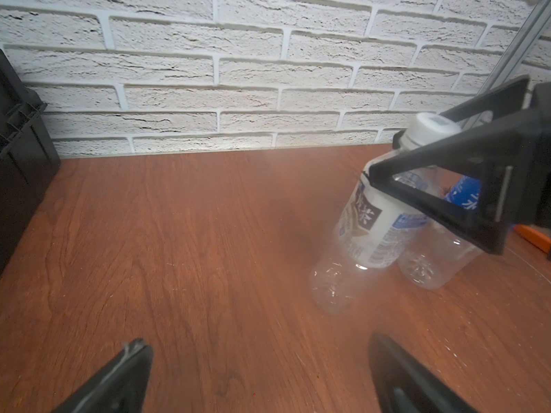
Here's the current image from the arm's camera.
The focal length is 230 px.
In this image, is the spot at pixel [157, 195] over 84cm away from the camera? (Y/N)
N
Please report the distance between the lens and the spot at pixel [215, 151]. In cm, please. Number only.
51.0
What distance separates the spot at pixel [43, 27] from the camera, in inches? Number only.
13.6
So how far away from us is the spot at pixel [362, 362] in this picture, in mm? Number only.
256
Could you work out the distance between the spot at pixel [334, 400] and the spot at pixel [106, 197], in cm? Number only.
41.7
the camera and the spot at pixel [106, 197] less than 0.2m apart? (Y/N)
N
